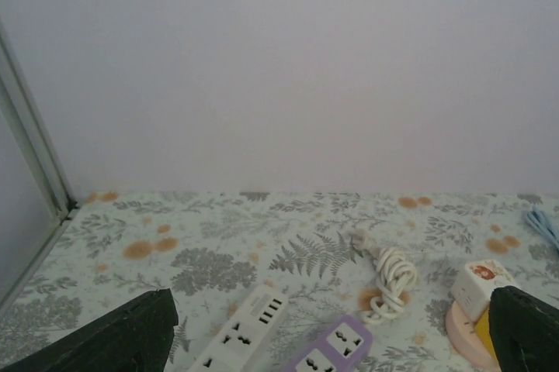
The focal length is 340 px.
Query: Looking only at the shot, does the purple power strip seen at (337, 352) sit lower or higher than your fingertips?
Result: Lower
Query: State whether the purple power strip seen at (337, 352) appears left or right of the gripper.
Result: Right
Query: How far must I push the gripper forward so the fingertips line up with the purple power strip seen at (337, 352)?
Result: 197 millimeters
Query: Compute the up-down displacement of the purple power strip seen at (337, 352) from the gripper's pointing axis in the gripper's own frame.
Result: Down 267 millimeters
